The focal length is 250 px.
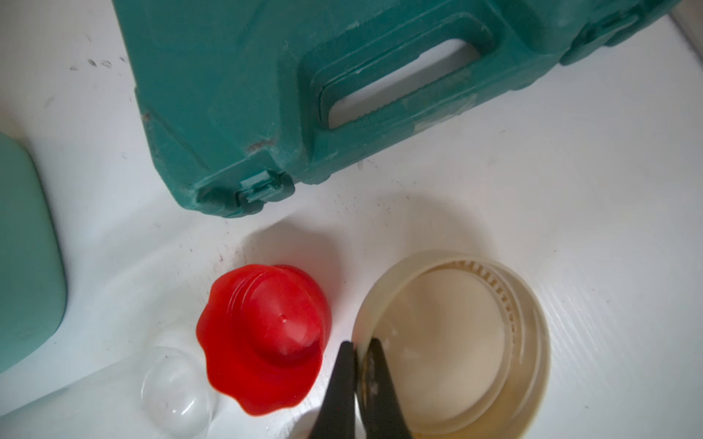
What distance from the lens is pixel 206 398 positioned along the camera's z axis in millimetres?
165

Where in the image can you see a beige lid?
[448,342]

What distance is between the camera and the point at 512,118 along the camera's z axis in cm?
14.0

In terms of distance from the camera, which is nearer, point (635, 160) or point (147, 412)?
point (635, 160)

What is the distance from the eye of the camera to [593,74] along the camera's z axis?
0.443ft

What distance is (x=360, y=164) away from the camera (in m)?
0.154

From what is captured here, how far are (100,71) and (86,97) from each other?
0.89 inches

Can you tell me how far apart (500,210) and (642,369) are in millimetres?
101

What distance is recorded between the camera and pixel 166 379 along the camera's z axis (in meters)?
0.172

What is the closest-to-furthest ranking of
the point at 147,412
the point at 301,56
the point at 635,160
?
the point at 301,56 < the point at 635,160 < the point at 147,412

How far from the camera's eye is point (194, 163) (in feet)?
0.374

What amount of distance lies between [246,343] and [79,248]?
16.0cm

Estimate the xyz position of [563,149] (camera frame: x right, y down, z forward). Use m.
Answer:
(0.114, -0.034, 0.135)

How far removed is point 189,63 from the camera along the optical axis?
0.390 ft

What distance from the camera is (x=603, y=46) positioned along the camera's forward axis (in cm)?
13.5

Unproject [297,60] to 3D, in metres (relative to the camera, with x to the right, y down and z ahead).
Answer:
(-0.027, -0.064, 0.109)

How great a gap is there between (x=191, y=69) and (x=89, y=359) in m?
0.217

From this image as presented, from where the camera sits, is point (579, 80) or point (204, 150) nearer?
point (204, 150)
